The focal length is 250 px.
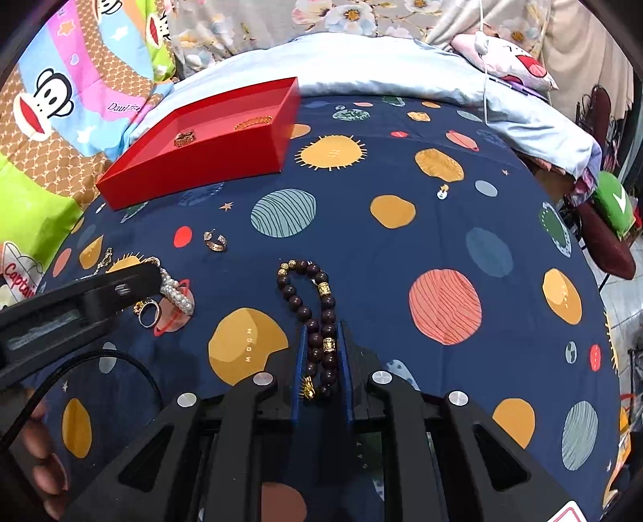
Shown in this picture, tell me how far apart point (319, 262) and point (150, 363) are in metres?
0.131

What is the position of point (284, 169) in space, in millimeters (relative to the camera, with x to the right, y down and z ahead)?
(-37, -95, 221)

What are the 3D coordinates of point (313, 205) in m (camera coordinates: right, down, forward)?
(-0.007, -0.050, 0.186)

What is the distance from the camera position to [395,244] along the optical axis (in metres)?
0.159

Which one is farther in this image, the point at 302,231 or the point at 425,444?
the point at 302,231

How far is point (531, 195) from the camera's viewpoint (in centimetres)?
18.4

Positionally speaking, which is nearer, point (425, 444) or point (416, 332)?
point (425, 444)

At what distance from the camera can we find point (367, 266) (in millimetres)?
151

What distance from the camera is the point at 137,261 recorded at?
0.584ft

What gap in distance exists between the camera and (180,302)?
13.6cm

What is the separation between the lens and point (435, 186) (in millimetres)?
192

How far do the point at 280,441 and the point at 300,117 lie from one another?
0.362m

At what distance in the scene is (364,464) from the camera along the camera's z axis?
8.8cm

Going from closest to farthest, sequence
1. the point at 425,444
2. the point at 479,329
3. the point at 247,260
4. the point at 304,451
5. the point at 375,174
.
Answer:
the point at 425,444
the point at 304,451
the point at 479,329
the point at 247,260
the point at 375,174

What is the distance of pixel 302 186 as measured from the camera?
0.664 ft

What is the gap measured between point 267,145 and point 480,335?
0.698 feet

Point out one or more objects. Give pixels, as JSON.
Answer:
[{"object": "dark bead bracelet", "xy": [306, 289]}]

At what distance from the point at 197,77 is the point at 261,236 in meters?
0.948
